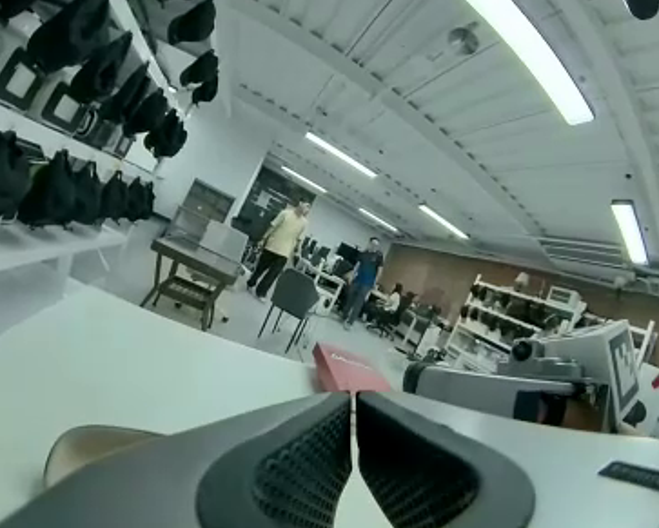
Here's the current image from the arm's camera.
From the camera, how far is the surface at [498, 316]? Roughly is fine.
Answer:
377 cm
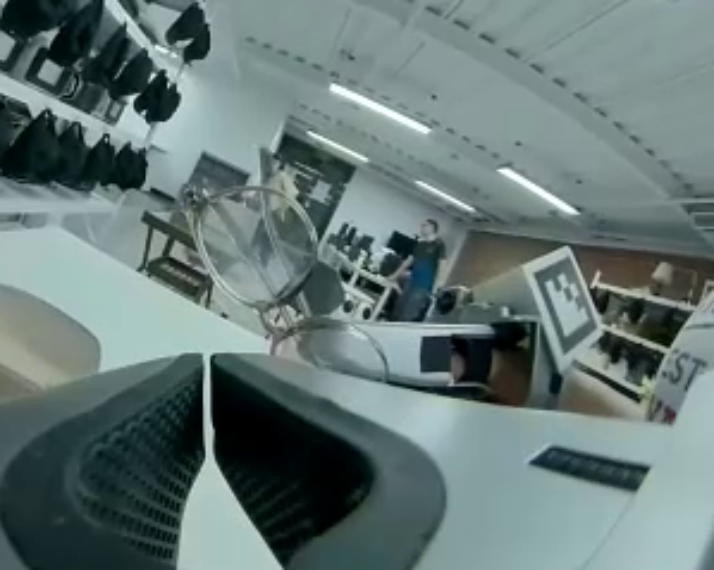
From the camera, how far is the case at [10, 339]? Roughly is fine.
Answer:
26 cm
